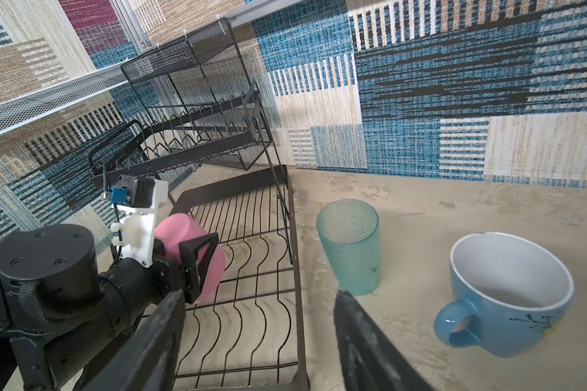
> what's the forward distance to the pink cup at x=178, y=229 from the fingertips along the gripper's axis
Roughly 20.8 centimetres.
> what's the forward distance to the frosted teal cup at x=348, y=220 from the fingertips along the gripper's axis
Roughly 23.6 centimetres.
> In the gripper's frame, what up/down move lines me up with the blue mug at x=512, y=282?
14.3 centimetres down.
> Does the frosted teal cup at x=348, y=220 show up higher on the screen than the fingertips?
Yes.
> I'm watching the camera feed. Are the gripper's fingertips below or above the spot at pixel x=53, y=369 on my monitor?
Above.
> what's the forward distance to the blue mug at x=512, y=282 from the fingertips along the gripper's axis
Roughly 13.4 centimetres.
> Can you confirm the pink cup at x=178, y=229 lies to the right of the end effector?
No.
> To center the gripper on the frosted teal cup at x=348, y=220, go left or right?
Right.
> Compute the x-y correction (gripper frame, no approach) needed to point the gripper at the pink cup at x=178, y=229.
11.4 centimetres to the left and 13.8 centimetres down.
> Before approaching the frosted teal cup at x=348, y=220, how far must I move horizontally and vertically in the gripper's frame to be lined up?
12.9 centimetres to the right and 14.3 centimetres down.
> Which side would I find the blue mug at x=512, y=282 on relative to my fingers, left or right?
Right.
